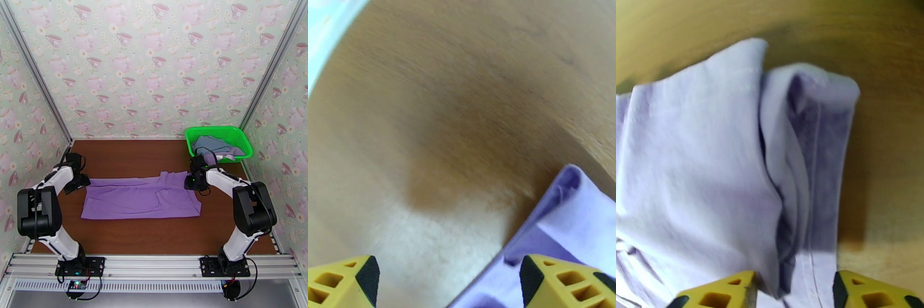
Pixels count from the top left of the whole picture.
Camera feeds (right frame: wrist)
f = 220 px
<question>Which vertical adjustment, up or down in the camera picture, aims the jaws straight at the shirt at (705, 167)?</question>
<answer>Up.</answer>
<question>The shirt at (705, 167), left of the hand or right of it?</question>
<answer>Left.</answer>
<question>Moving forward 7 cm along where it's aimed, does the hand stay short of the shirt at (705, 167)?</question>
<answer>No.</answer>
